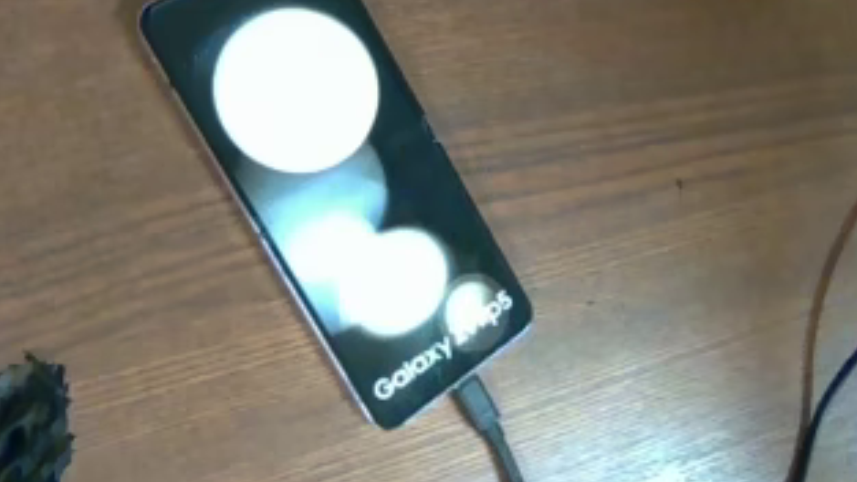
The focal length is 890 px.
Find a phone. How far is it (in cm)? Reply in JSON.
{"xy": [269, 53], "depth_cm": 30.1}
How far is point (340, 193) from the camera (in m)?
0.307
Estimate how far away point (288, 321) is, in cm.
30.1
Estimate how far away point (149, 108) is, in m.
0.291
